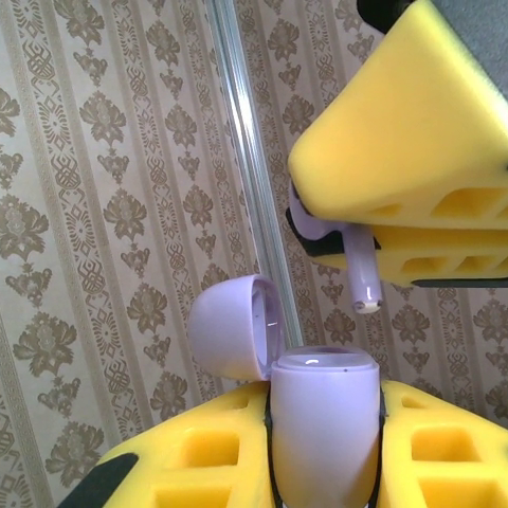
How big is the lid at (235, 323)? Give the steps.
Physical span: about 1.9 cm
Edges: (233, 279), (238, 379)
Span in the image = sqrt((238 - 233)^2 + (379 - 279)^2) = 100 px
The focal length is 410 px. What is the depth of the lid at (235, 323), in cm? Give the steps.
Depth = focal length * physical span / span in the image = 410 * 1.9 / 100 = 7.8 cm
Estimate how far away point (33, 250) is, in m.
0.469
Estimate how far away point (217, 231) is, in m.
0.730
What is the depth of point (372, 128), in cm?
7.1
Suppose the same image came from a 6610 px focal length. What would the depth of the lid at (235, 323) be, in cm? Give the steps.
Depth = focal length * physical span / span in the image = 6610 * 1.9 / 100 = 125.6 cm
